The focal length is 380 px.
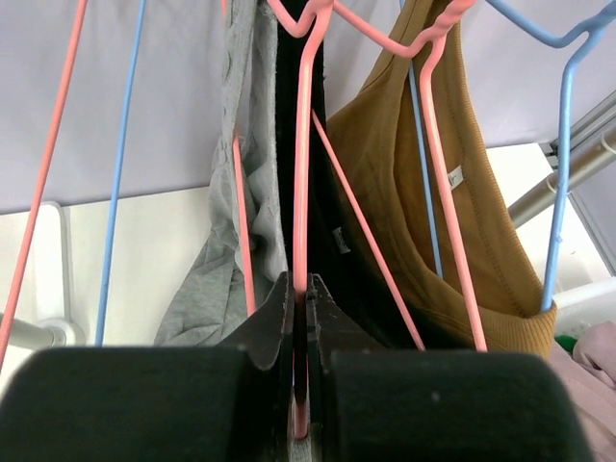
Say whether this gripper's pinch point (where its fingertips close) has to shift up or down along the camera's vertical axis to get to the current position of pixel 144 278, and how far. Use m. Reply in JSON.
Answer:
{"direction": "down", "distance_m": 0.040}

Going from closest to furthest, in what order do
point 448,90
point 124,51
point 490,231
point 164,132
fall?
point 490,231
point 448,90
point 124,51
point 164,132

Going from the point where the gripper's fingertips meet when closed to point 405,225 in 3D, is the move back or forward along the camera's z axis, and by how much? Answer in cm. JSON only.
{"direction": "forward", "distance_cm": 14.0}

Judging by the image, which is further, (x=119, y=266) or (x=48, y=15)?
(x=119, y=266)

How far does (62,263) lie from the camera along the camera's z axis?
0.478 meters

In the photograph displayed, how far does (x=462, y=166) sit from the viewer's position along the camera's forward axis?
238 mm

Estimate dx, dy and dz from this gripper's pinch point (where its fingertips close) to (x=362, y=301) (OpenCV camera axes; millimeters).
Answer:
(41, 31, 131)

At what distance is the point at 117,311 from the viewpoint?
47.8cm

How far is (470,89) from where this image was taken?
0.515m

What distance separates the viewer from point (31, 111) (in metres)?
0.366

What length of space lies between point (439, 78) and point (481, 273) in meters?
0.140

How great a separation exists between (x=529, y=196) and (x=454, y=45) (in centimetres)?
18.7

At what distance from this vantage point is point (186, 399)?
36mm

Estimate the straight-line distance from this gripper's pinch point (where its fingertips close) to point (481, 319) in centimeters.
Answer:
10.7

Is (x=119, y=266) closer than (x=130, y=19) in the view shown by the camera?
No

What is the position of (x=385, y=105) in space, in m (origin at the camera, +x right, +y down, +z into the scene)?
(0.064, -0.109, 0.315)

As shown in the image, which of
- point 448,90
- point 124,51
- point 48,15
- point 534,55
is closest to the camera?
point 448,90

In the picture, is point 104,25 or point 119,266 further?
point 119,266

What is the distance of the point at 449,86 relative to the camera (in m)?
0.252

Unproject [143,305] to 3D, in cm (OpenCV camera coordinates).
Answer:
(-21.5, 9.2, 48.6)

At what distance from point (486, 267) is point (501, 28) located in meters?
0.349

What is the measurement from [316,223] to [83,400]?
272mm

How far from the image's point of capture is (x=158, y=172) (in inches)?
20.17

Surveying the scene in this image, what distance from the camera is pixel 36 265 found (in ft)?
1.559

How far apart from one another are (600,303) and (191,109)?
0.576m

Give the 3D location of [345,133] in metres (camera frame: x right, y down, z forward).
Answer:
(0.037, -0.105, 0.391)

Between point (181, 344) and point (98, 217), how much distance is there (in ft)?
0.747
